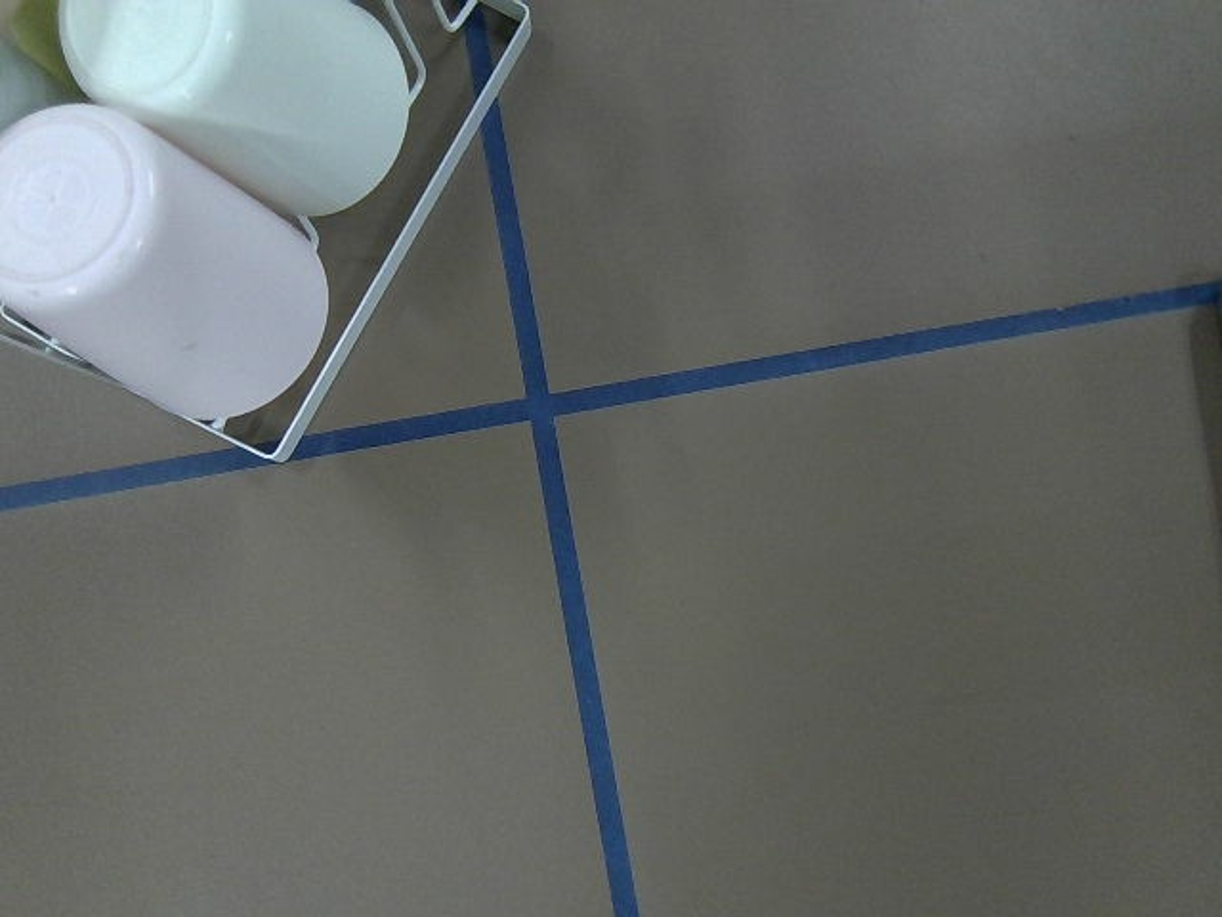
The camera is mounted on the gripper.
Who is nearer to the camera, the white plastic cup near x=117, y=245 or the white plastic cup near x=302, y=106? the white plastic cup near x=117, y=245
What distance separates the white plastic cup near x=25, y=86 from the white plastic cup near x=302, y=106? 7.3 cm
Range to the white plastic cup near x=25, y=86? 24.2 cm
